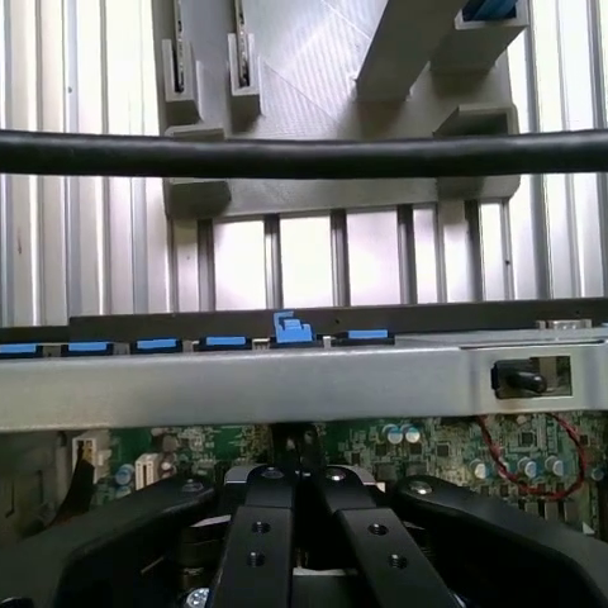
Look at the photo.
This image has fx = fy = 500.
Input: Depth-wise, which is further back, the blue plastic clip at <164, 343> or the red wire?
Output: The red wire.
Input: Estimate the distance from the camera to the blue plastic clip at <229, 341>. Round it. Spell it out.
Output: Fourteen centimetres.
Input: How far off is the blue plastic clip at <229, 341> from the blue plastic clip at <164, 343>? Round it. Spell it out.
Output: Two centimetres.
